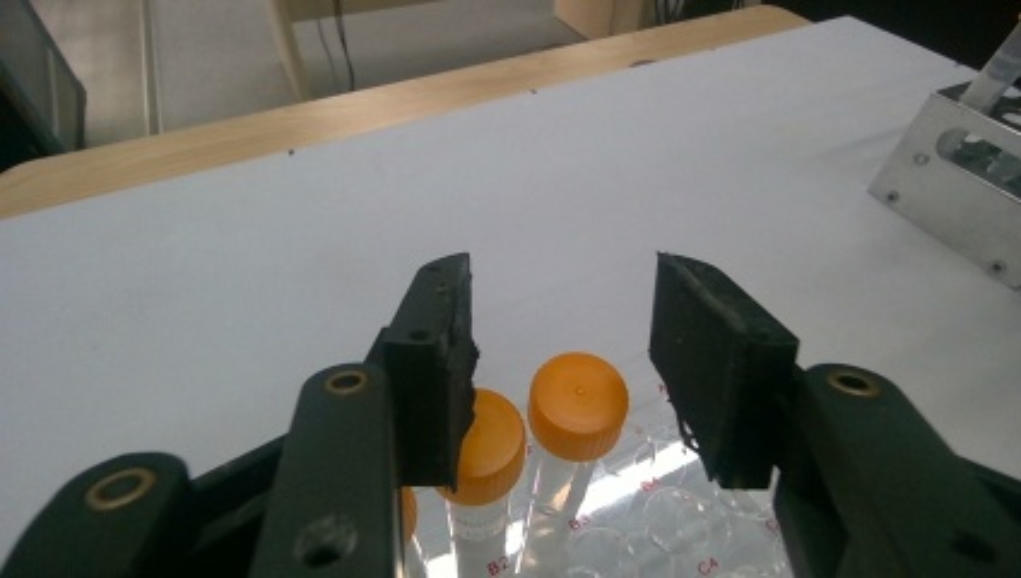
Operator: From the camera, how far is the cap @ (579, 391)?
A. 0.223 m
B. 0.110 m
Robot: B.
Operator: For a two-finger grasp, how wide is the cap @ (579, 391)?
A. 0.020 m
B. 0.009 m
Robot: A.
